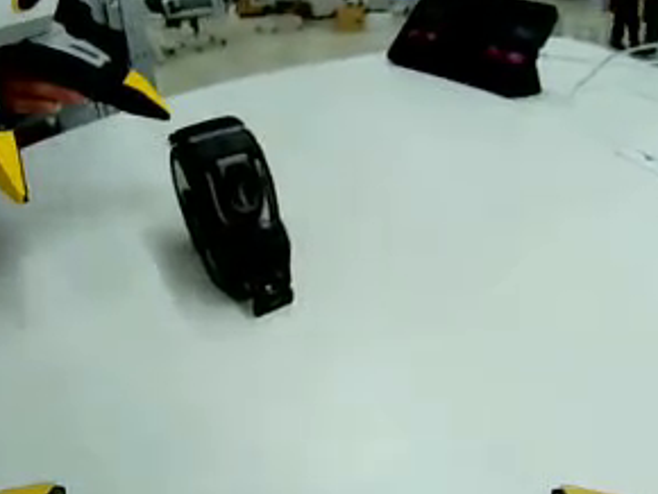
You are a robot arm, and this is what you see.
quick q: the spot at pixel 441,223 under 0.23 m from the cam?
no
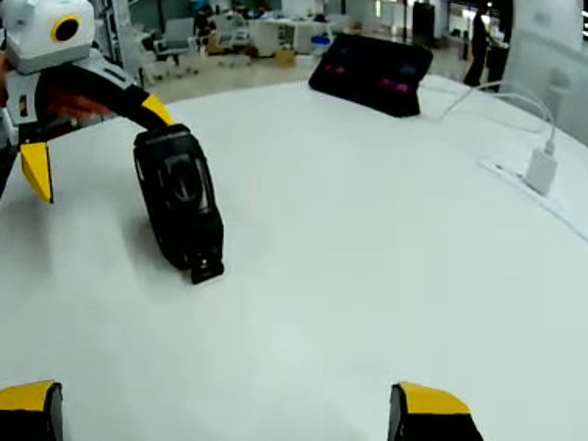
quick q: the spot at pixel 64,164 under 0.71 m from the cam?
yes
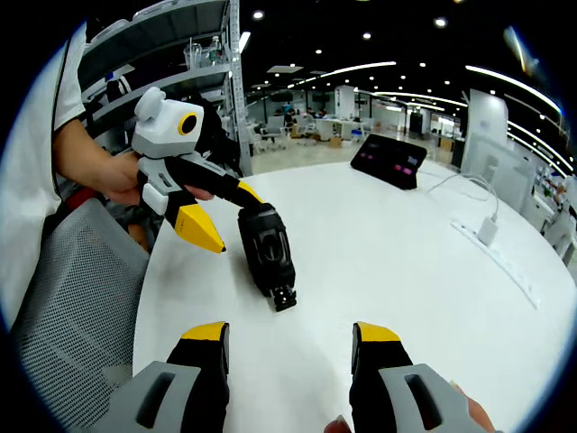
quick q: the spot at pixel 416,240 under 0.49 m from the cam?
yes
